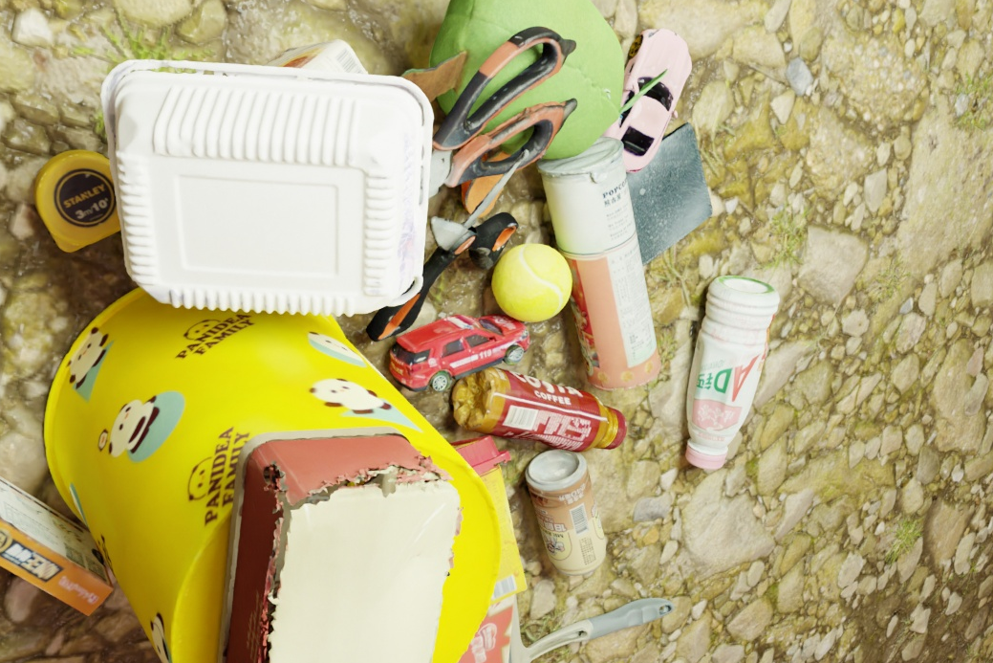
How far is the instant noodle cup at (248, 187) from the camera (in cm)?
46.8
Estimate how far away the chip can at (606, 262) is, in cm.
75.4
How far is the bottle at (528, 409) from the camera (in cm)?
78.1
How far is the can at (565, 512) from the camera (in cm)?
83.3
